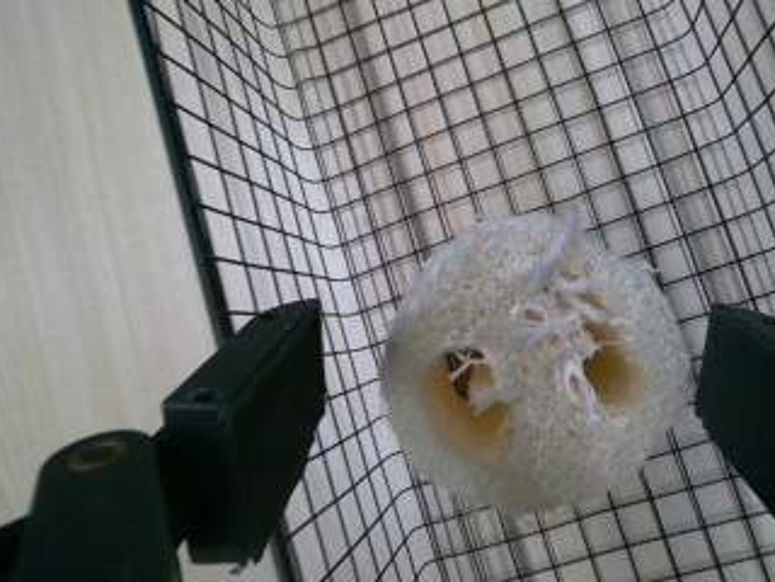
Side to side, the width of the loofah sponge at x=536, y=374 is about 6 centimetres.
The distance separating the loofah sponge at x=536, y=374 and the basket at x=376, y=122 is roughly 13 centimetres.
Of the two, the loofah sponge at x=536, y=374 and the basket at x=376, y=122, the one nearest the camera is the loofah sponge.
